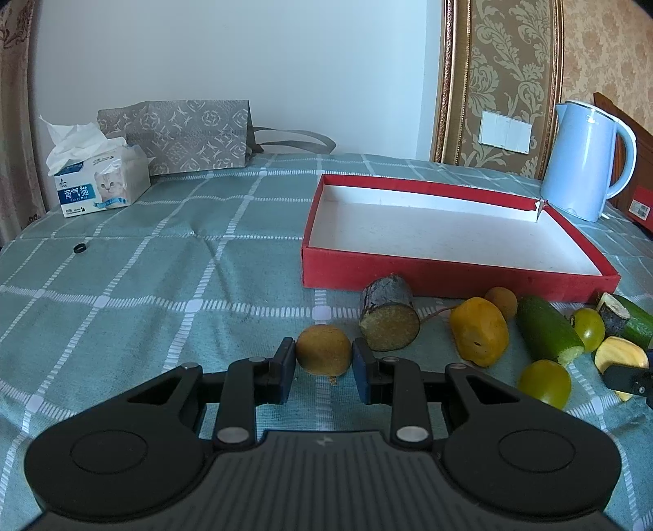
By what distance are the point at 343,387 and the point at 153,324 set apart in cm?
13.4

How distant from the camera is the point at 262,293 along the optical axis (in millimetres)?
221

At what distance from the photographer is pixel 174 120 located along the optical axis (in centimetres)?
42.2

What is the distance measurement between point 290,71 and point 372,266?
26.50 inches

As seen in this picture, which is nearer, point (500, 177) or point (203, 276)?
point (203, 276)

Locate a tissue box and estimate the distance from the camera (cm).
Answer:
(97, 180), 32.3 cm

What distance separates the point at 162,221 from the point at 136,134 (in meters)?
0.233

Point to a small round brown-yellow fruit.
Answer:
(323, 354)

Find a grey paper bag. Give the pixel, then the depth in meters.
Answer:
(179, 137), 0.437 meters

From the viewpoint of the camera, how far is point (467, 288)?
0.211 meters

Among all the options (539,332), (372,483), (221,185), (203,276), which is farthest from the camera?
(221,185)

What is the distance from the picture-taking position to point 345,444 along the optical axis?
58mm

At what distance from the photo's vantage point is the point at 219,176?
1.491 ft

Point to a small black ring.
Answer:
[79,248]

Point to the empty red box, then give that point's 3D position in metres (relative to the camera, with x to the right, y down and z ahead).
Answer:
(449,277), at (0.089, 0.004, 0.206)

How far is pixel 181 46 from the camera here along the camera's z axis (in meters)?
0.570

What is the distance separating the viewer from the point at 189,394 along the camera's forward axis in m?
0.077

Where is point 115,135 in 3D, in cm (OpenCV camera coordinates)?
(-34.1, -22.2, 37.6)

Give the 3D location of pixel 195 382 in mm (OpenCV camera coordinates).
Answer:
(-40, 35, 85)

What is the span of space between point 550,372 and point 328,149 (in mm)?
592

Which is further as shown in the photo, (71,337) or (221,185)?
(221,185)

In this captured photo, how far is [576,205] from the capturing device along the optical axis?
0.443m
